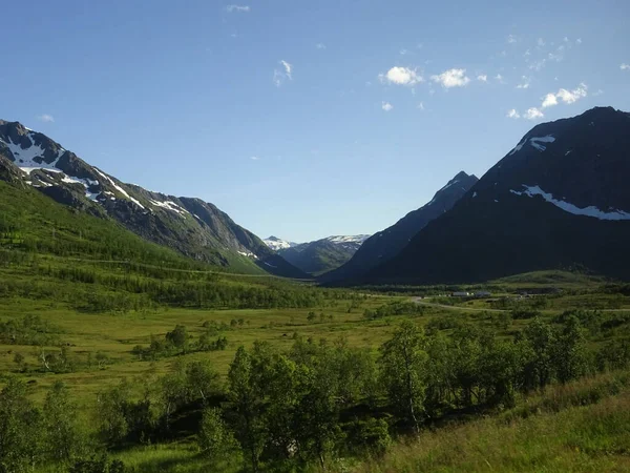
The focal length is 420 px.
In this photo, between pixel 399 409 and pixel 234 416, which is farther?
pixel 399 409

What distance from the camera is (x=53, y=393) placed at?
57.3 metres

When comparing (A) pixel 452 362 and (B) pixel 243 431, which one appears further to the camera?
(A) pixel 452 362

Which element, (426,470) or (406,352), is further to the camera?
(406,352)

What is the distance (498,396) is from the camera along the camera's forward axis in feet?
186

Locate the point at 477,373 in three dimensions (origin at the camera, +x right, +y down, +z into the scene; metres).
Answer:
(22.48, 18.98, 58.81)

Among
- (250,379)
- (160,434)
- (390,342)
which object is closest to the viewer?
(250,379)

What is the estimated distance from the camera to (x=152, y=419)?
61.2 meters

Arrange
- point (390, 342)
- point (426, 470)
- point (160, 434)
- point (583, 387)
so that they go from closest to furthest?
1. point (426, 470)
2. point (583, 387)
3. point (390, 342)
4. point (160, 434)

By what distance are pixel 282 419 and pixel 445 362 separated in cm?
3092

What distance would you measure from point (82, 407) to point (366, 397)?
49.9m

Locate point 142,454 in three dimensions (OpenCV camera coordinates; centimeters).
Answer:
(-2102, 2651, 5166)

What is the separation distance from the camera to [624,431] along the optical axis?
551 inches

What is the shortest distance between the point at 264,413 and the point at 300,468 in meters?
6.76

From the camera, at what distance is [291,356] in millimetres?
76938

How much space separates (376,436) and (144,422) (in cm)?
3456

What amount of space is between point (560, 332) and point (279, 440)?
44198 millimetres

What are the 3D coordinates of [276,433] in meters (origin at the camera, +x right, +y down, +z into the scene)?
(-3.80, 19.54, 42.12)

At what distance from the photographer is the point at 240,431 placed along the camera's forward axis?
42875 millimetres

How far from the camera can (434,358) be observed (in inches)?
2562

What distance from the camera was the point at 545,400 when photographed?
78.6ft

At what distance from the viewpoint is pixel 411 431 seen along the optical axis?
2057 inches

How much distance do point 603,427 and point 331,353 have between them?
5440 centimetres
